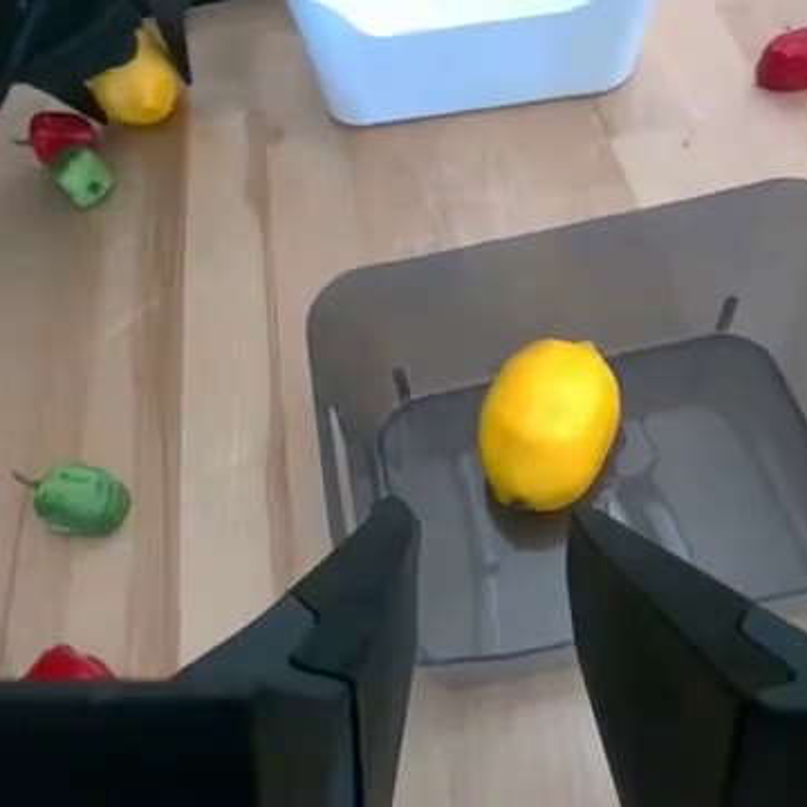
What sign is the green pepper at pixel [81, 496]'s horizontal offset from centre if rightward counts as positive, negative or positive? -> negative
Which way does the green pepper at pixel [81, 496] slide in the picture if it's pulled toward the yellow lemon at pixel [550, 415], right or left? -> right
Suppose the robot wants the yellow lemon to leave its view as fast as possible. Should it rotate the camera right or left? -> left
